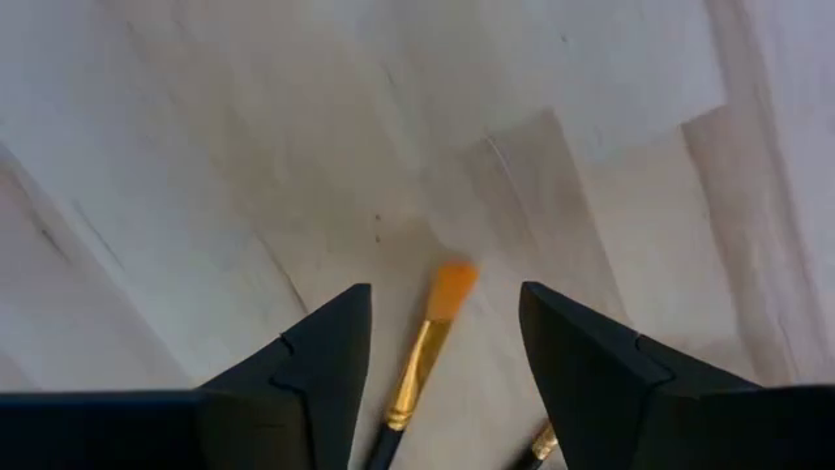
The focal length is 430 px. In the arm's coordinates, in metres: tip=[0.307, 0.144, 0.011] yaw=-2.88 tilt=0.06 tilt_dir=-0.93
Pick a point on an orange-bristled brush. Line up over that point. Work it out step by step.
Orange-bristled brush: pixel (420, 359)
Spot straight below the gripper: (452, 276)
Gap right in the image ≈ -0.009 m
Gap up in the image ≈ -0.027 m
Image right, in the arm's axes = (cos(yaw), sin(yaw)) = (cos(-2.88), sin(-2.88)) = (-0.966, -0.259)
Image up, in the arm's axes = (-sin(yaw), cos(yaw)) = (0.259, -0.966)
Move = gap right × image right + gap up × image up = -0.009 × (-0.966, -0.259) + (-0.027) × (0.259, -0.966) = (0.002, 0.028) m
Goal = tip + move = (0.307, 0.144) + (0.002, 0.028) = (0.309, 0.172) m
Distance to move = √(0.002² + 0.028²) = 0.028 m
Lined up already (within 0.02 m)? 0.028 ≥ 0.02, so no
